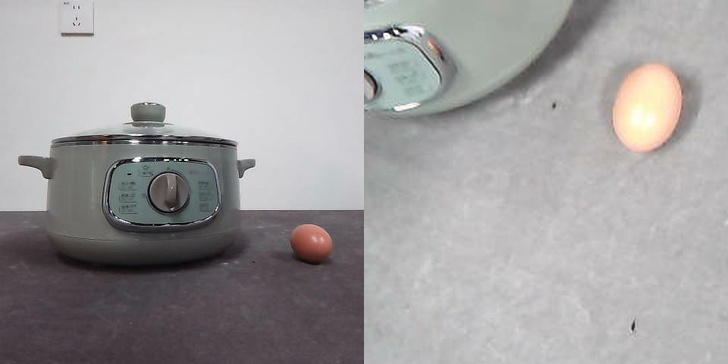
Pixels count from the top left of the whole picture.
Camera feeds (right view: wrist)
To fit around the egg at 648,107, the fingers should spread 4.4 cm.
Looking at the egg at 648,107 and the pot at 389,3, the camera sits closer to the pot.
